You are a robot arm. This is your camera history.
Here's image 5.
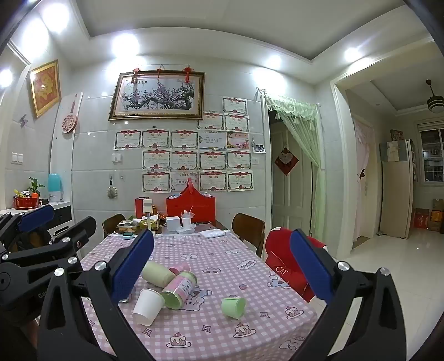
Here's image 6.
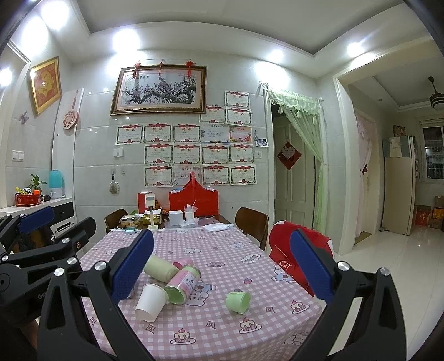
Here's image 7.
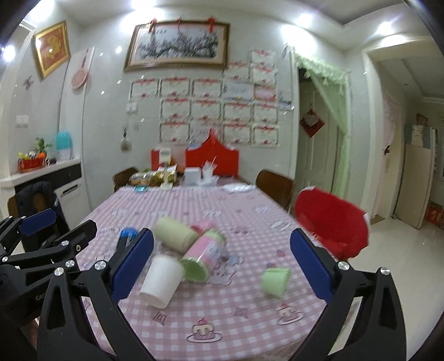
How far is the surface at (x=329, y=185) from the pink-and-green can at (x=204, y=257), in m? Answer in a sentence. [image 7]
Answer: My estimate is 2.33 metres.
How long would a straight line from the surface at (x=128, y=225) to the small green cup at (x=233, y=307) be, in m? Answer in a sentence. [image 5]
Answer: I get 1.00 metres.
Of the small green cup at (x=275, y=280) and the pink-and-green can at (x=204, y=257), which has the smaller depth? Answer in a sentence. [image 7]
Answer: The small green cup is closest.
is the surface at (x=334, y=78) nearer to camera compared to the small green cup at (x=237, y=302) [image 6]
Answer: No.
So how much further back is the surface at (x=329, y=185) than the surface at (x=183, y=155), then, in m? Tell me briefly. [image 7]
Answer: by 0.61 metres
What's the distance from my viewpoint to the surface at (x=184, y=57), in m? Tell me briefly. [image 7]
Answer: About 1.23 metres from the camera.
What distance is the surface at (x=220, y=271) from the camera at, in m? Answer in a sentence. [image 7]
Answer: I'd say 0.36 metres.
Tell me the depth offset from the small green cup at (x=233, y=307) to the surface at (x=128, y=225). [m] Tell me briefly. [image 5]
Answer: 0.73 metres behind.
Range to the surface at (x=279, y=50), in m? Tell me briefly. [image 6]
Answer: 1.54 metres or so.
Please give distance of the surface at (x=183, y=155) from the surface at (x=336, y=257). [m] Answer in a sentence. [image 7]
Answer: It's about 1.33 metres.
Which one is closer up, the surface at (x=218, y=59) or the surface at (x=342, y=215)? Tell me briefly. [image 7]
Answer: Looks like the surface at (x=342, y=215).
